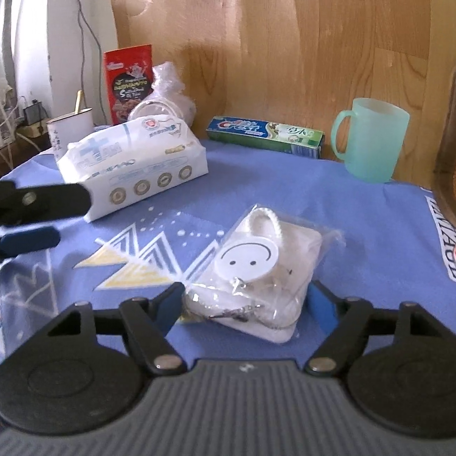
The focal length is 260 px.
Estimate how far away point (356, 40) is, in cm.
30.1
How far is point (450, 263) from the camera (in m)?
0.171
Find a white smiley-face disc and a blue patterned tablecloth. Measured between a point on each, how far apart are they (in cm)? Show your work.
White smiley-face disc: at (263, 270), depth ≈ 13.3 cm
Blue patterned tablecloth: at (375, 225), depth ≈ 22.2 cm
Gap across the image ≈ 11.5 cm
Depth gap = 22.2 − 13.3 = 8.9 cm
Total distance = √(gap across the image² + depth gap²) = √(11.5² + 8.9²) = 14.5 cm
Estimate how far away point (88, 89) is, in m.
0.588
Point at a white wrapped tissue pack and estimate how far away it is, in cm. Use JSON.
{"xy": [133, 161], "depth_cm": 23.5}
